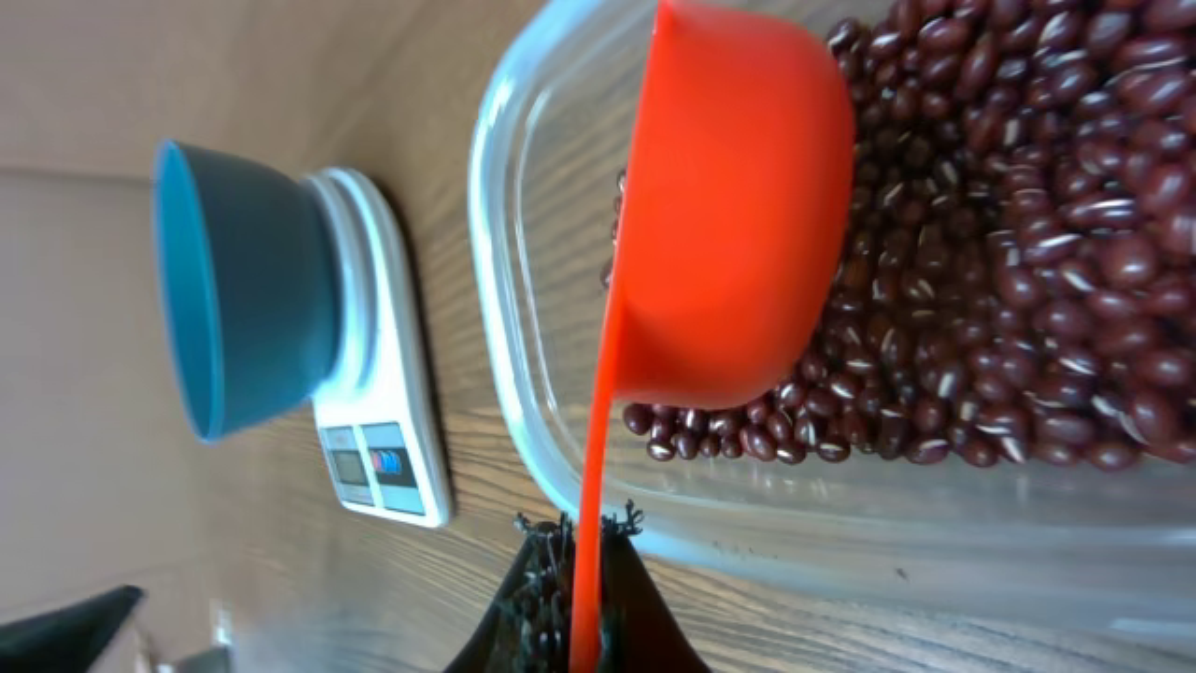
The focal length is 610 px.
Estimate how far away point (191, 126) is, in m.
0.798
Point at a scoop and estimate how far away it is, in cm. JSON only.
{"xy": [737, 193], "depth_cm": 9.2}
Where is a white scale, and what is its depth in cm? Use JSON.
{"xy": [376, 412], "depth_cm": 35.4}
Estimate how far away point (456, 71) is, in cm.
29.6
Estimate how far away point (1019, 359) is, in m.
0.099
